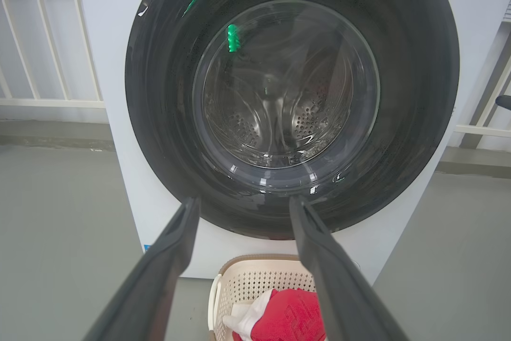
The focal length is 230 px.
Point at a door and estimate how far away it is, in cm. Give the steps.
Location: (168, 118)
Endpoints: (130, 120), (449, 120)
Size in the image = 449 - 130 = 319 px
Physical size ~ 49.5 cm
Depth = focal length * physical size / size in the image = 230 * 49.5 / 319 = 35.7 cm
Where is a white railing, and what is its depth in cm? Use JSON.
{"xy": [26, 102], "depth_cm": 126.5}
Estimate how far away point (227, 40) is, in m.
0.349
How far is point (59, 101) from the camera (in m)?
1.259
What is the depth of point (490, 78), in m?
1.233
